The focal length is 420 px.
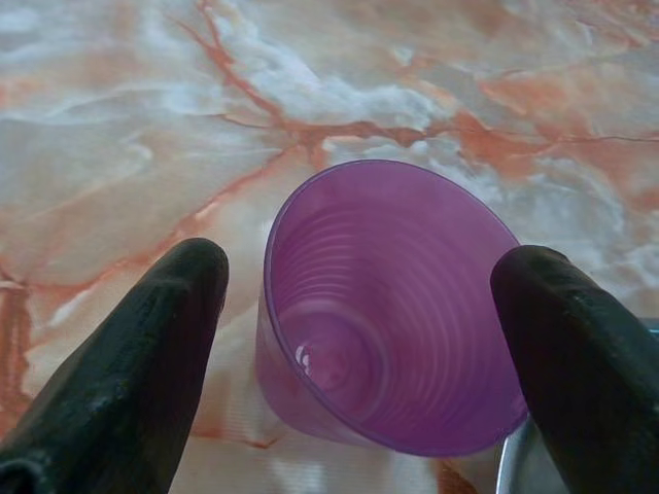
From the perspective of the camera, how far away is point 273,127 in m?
0.227

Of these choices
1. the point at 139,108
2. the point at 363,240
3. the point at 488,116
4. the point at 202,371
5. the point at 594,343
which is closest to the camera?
the point at 594,343

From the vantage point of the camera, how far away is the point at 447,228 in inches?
4.86

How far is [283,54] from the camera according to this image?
0.261 m

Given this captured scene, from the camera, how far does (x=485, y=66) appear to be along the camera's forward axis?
0.307m

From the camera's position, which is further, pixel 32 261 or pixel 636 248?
pixel 636 248

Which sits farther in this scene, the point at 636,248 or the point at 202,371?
the point at 636,248

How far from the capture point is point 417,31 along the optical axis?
1.016 ft

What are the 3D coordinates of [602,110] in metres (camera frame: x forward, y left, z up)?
(0.311, -0.203, 0.103)

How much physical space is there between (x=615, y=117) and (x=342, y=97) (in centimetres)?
21.2

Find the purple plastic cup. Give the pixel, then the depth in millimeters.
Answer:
[396,310], 159 millimeters

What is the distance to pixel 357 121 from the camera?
0.800 ft

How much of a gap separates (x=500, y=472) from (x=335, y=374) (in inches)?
2.75

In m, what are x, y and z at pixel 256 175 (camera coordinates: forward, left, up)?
(0.208, 0.037, 0.036)

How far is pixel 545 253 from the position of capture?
0.091 meters

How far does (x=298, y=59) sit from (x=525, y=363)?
0.234m

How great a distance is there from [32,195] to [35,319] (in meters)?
0.058

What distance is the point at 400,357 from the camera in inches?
6.33
